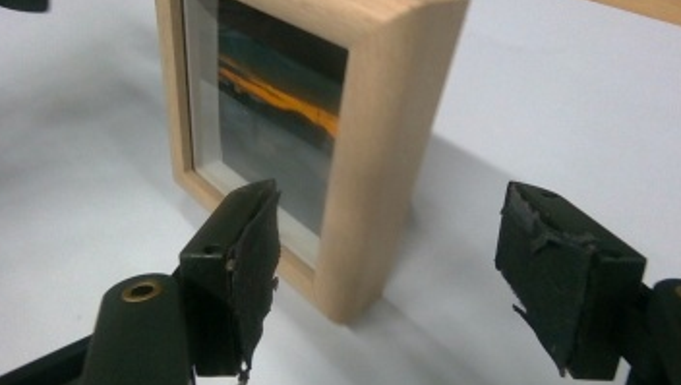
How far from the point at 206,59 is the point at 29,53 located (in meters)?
0.268

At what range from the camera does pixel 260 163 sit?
173 millimetres

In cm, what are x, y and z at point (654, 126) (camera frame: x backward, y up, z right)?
(-21.7, 3.5, 16.5)

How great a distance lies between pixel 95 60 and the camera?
322mm

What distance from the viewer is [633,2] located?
315mm

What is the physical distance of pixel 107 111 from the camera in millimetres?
282

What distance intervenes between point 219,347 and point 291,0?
8.9cm

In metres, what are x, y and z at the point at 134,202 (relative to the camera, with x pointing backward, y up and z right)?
(-0.230, -0.005, -0.112)

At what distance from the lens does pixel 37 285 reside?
0.205m

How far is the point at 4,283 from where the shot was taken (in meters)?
0.208

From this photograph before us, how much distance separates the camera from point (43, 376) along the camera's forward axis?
5.8 cm

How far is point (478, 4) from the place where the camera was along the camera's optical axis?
0.997 ft

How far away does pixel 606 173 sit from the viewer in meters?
0.203

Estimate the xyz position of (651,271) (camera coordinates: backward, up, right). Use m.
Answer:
(-0.170, -0.033, 0.129)

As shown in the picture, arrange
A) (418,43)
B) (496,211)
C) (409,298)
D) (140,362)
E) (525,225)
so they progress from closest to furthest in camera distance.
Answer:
(140,362)
(525,225)
(418,43)
(409,298)
(496,211)

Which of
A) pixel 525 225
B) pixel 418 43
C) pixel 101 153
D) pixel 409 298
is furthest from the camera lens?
pixel 101 153

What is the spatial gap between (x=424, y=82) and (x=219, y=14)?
86mm

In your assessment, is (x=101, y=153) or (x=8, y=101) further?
(x=8, y=101)

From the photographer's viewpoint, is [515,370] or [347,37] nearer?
[347,37]

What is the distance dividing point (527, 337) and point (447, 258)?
44 mm

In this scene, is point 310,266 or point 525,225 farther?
point 310,266

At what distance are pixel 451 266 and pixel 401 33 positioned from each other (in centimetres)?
11.6

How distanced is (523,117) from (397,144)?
0.147m
